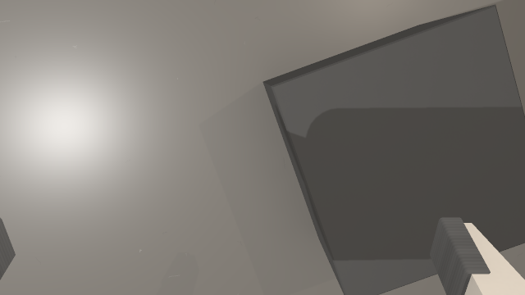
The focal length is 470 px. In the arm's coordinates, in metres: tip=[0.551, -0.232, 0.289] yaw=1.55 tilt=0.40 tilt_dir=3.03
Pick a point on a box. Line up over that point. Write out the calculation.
Box: at (407, 147)
Where the gripper would land: (235, 135)
Gap right in the picture: about 0.083 m
Gap up in the picture: about 0.006 m, after correcting for the viewing angle (in raw pixels, the point is below the landing spot)
Picture right, in the arm's axes = (cos(yaw), sin(yaw)) = (cos(1.55), sin(1.55)) = (0.021, 1.000)
Picture up, in the arm's axes = (-sin(yaw), cos(yaw)) = (-1.000, 0.021)
Move = gap right * picture right + gap up * picture up = 0.083 * (0.021, 1.000) + 0.006 * (-1.000, 0.021) = (-0.004, 0.083) m
New position = tip + move = (0.551, -0.232) + (-0.004, 0.083) = (0.547, -0.149) m
Length of the move = sqrt((-0.004)^2 + 0.083^2) = 0.083 m
Lined up to begin with (within 0.02 m)? 0.083 >= 0.02, so no
